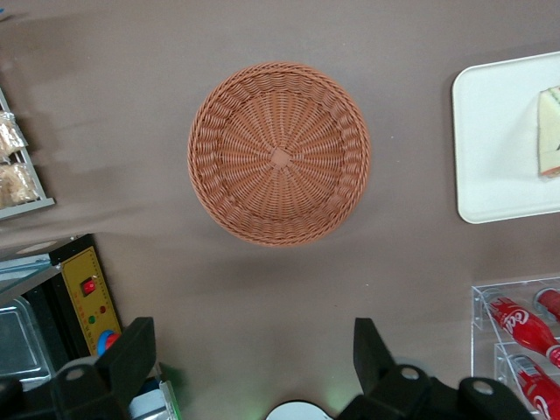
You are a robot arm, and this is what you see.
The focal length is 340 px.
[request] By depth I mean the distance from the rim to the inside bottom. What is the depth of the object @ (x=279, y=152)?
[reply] 42 mm
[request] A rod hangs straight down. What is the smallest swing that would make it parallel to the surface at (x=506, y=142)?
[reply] 90 deg
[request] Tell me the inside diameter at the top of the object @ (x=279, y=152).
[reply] 275 mm
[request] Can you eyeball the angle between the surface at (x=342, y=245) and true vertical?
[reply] 90 deg
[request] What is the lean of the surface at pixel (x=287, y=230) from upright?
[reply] 36 deg
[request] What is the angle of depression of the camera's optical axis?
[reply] 78 deg
